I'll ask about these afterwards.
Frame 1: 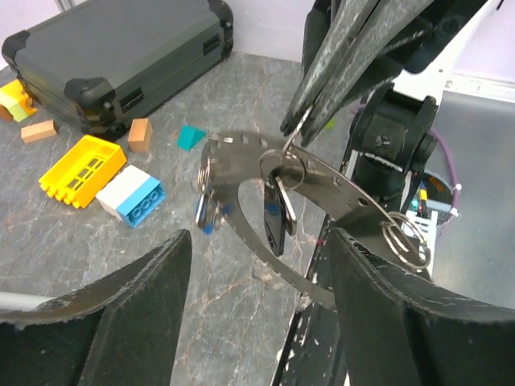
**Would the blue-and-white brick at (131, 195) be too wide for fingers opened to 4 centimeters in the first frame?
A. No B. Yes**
B

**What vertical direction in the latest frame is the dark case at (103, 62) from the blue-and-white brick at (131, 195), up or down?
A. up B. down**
A

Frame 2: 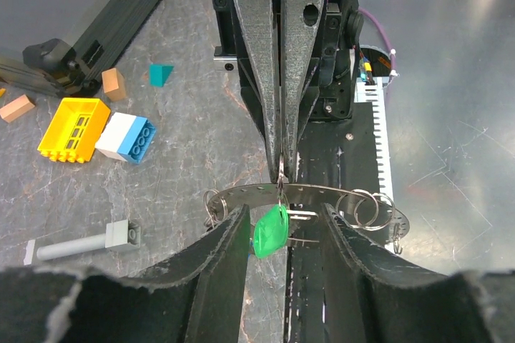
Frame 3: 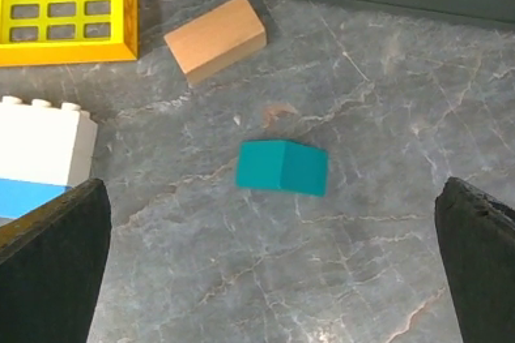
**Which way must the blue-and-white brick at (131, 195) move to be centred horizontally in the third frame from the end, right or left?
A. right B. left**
A

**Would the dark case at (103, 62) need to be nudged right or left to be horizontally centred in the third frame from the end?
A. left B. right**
B

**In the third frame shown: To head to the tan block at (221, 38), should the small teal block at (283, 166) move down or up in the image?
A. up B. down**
A

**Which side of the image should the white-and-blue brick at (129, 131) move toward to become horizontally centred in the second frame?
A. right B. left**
A

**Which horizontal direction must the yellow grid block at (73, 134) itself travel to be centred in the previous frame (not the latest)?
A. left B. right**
B

